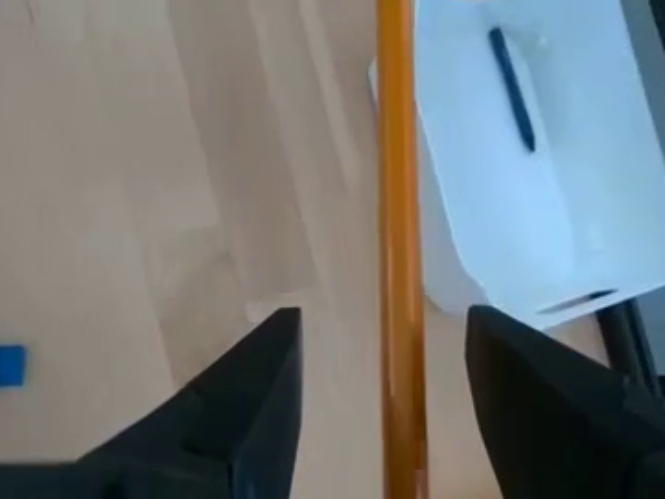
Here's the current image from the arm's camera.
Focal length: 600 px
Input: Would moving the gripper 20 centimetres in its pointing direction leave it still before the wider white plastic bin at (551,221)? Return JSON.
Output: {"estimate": true}
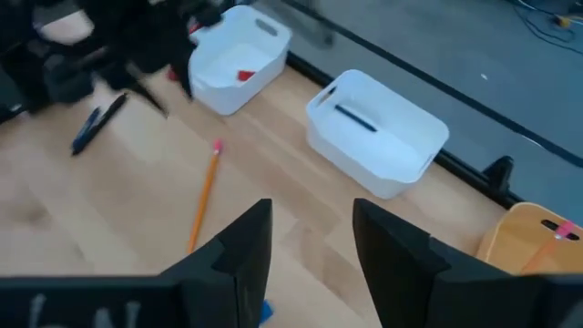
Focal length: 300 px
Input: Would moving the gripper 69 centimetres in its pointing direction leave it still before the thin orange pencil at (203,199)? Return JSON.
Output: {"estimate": false}
